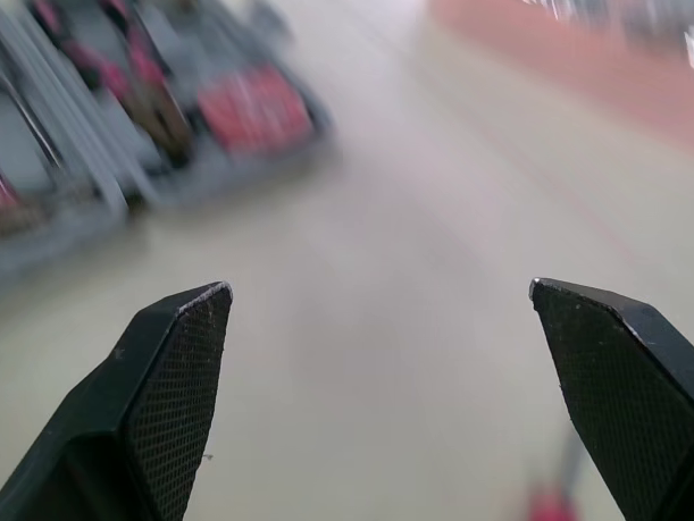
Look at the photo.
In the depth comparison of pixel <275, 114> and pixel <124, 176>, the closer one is pixel <124, 176>.
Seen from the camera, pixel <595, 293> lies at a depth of 8.1 centimeters.
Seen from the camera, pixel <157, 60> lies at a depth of 27.0 centimeters.
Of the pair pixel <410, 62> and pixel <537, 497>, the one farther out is pixel <410, 62>.
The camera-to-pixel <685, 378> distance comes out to 5.9 centimeters.
